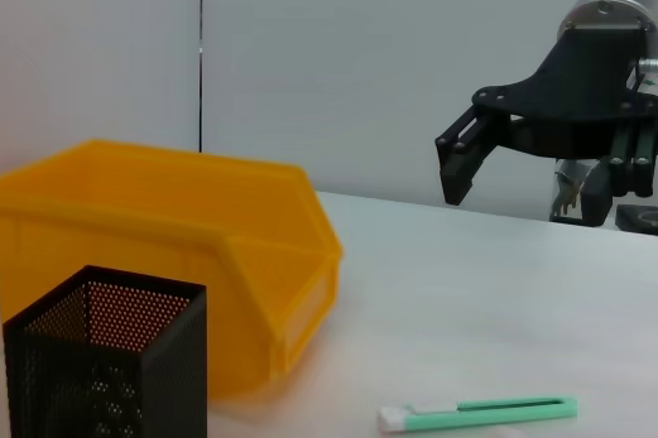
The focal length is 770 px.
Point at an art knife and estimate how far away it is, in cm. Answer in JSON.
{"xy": [483, 413], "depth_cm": 46.2}
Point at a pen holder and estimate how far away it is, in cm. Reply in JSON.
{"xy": [101, 350], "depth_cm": 33.4}
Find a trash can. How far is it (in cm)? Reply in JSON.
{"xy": [166, 250], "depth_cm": 46.2}
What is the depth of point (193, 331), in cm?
37.8
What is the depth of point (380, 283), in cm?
65.8
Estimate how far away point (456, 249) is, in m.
0.731
